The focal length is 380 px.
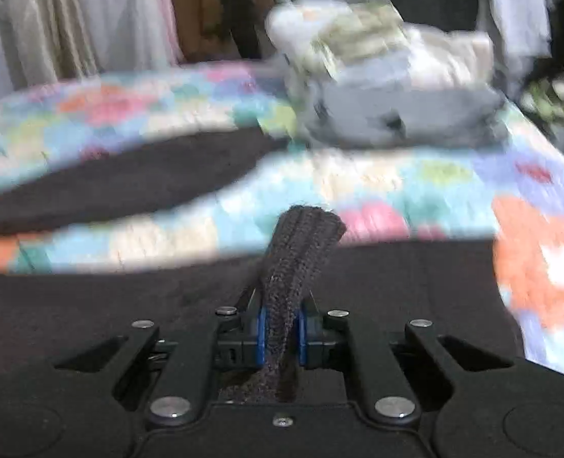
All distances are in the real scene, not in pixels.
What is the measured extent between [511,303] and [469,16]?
106.0cm

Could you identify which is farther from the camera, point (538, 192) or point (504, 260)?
point (538, 192)

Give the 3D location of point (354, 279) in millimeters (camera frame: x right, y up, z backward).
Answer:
(51, -36, -266)

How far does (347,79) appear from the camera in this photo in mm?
536

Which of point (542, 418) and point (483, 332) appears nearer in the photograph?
point (542, 418)

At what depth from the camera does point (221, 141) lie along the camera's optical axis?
458 millimetres

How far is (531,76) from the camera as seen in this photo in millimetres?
1069

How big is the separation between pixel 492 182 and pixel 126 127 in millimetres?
539

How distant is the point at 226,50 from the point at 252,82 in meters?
0.50

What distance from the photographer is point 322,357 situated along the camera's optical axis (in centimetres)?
9.7

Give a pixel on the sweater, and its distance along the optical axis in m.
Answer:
(34, 316), 0.249 m

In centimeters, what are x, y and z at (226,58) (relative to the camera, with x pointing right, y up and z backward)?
(-17.9, 54.7, -113.1)

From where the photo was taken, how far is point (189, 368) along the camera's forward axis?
0.230 ft

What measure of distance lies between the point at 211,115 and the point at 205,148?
6.21 inches

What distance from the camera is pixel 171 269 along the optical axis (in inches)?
11.52

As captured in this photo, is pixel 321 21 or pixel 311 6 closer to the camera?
pixel 321 21

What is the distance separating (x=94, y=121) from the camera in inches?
24.26

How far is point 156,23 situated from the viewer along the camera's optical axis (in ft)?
3.33
